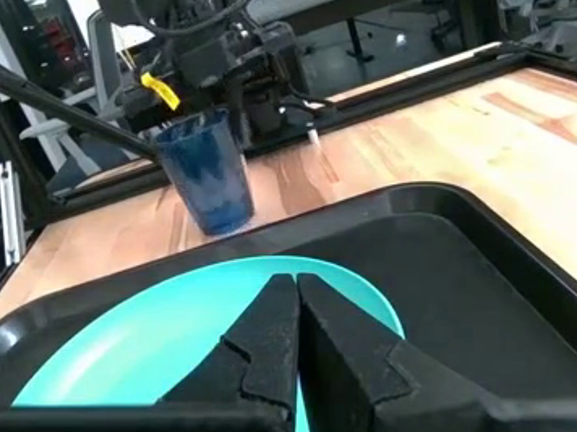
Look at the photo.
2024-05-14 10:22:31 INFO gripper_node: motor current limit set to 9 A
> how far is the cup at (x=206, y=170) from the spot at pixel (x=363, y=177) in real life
177 mm
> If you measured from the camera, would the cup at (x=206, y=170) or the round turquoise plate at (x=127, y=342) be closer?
the round turquoise plate
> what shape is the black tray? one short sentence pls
The black tray is rectangular with rounded corners.
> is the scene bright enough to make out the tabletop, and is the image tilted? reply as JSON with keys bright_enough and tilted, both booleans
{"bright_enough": true, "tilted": true}
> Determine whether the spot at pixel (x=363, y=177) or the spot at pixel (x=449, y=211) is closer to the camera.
the spot at pixel (x=449, y=211)
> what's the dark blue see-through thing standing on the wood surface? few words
a blue plastic cup
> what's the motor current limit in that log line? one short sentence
The motor current limit is set to 9 A.
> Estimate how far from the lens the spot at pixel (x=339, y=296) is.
93 mm
